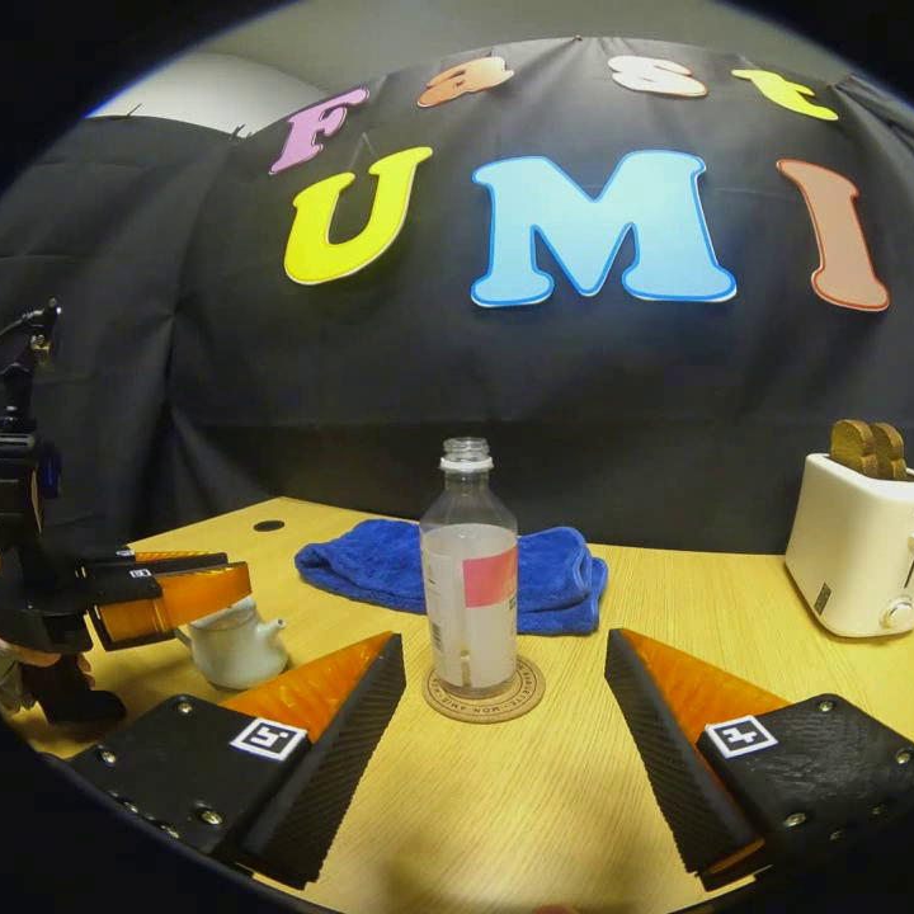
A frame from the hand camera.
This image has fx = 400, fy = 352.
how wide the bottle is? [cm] 5.3 centimeters.
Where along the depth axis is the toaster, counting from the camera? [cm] 27.0 centimeters.
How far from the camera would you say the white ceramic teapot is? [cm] 20.7 centimeters.
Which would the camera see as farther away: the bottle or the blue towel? The blue towel.
